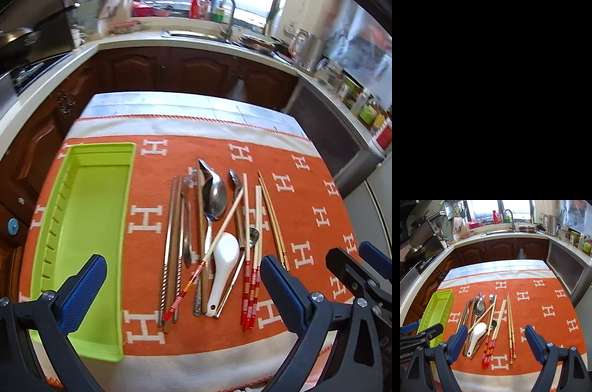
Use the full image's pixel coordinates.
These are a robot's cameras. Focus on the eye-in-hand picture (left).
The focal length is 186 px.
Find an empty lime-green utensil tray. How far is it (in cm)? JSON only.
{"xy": [91, 229], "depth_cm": 24.5}
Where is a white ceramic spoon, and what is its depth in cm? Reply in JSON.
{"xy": [222, 265], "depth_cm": 22.7}
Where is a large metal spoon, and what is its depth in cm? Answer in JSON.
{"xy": [213, 199], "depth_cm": 27.3}
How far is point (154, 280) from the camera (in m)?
0.22
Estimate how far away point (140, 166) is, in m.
0.31
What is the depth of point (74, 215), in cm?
25.1
